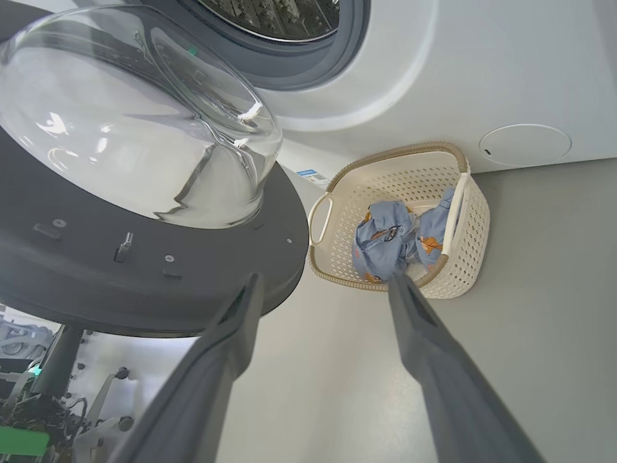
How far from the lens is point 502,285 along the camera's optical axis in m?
0.432

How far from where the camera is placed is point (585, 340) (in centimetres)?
34.3

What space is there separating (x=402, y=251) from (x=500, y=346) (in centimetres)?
18.7

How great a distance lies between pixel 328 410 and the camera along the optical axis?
0.563m

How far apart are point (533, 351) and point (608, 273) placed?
0.404 ft

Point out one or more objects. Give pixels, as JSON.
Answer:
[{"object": "glass bowl", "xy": [123, 122]}]

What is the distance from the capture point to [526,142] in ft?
1.242

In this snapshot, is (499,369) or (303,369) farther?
(303,369)

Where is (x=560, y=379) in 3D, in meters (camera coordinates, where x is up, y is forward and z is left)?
(-0.167, 0.347, -0.284)

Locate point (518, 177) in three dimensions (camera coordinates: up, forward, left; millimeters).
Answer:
(82, 473, -318)

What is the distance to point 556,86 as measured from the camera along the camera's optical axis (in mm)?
286

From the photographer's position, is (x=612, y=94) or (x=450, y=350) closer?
(x=450, y=350)

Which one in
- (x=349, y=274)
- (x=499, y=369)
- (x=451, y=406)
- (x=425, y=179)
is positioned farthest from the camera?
(x=349, y=274)

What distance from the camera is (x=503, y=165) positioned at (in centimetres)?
44.2

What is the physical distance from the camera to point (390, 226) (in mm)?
485

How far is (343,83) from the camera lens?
41.3 cm

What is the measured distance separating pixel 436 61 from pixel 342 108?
6.82 inches

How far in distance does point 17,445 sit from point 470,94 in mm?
501
